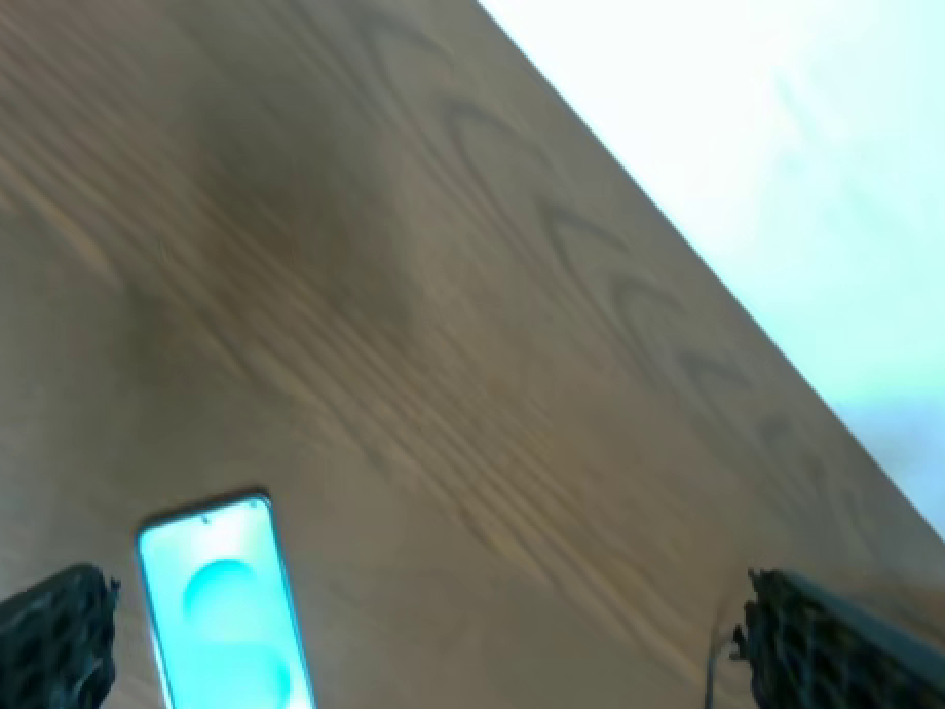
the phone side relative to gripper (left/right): Left.
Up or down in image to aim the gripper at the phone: Down.
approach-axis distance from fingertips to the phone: 16.6 cm.
